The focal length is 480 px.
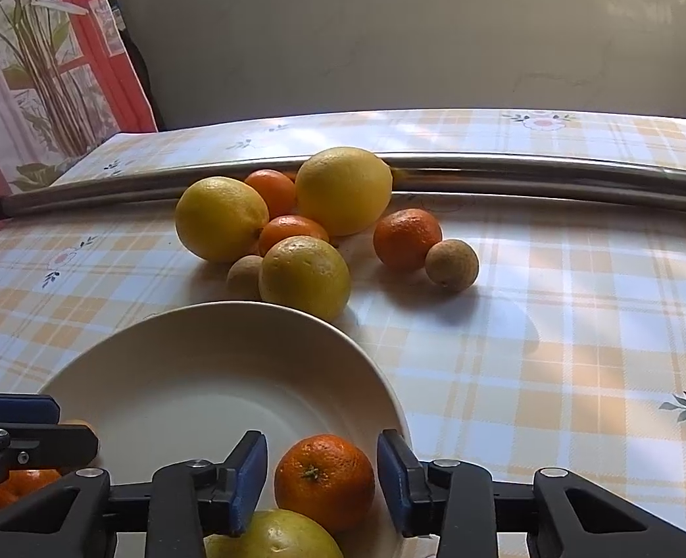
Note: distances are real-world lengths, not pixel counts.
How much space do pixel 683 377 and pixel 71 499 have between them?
0.235 meters

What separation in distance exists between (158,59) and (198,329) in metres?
1.704

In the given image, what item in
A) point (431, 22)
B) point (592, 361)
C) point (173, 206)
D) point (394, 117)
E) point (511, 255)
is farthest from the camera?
point (431, 22)

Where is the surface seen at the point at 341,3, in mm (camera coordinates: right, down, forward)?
(4, -830, 1310)

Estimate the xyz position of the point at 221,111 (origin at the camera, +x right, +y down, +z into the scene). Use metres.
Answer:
(-0.429, -0.613, 1.672)

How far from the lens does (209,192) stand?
295mm

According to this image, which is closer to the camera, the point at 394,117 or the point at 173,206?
the point at 173,206

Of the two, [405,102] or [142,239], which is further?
[405,102]

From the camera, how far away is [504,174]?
306mm

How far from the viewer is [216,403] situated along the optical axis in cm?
22.4

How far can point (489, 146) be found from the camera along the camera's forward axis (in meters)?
0.386

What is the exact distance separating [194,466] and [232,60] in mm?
1676

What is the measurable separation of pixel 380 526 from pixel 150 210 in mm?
364

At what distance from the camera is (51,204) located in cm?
47.1

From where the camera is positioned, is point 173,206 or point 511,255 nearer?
point 511,255

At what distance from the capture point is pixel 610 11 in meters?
1.058

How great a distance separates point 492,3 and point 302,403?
4.415 ft

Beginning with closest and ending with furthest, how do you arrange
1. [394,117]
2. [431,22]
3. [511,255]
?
[511,255]
[394,117]
[431,22]

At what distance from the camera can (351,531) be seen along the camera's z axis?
0.141 meters

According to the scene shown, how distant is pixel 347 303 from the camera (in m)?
0.252

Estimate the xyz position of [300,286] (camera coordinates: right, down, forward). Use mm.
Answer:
(-20, 4, 236)

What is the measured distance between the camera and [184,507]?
2.94 inches

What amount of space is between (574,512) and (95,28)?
1157 millimetres
